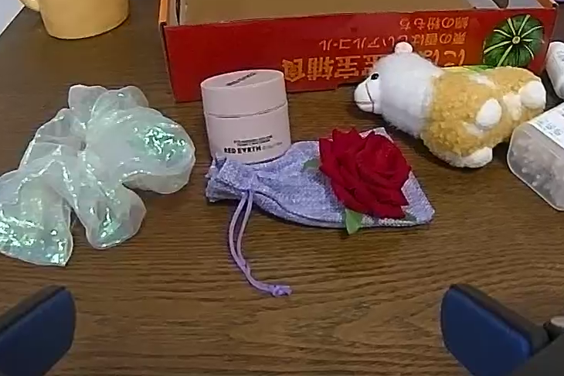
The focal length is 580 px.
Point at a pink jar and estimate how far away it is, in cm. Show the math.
Location: (246, 117)
Opposite edges: (204, 122), (288, 111)
Span in the image = sqrt((288 - 204)^2 + (122 - 111)^2) = 85 px
Actual span: about 5.5 cm
Distance = focal length * actual span / span in the image = 580 * 5.5 / 85 = 37.5 cm
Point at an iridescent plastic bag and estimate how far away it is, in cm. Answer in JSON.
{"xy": [80, 178], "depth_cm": 32.7}
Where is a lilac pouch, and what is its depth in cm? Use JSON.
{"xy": [289, 189], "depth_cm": 34.9}
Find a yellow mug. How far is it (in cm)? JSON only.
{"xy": [76, 0], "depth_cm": 54.8}
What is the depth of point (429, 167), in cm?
39.2
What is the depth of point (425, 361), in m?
0.27
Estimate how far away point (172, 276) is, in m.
0.33
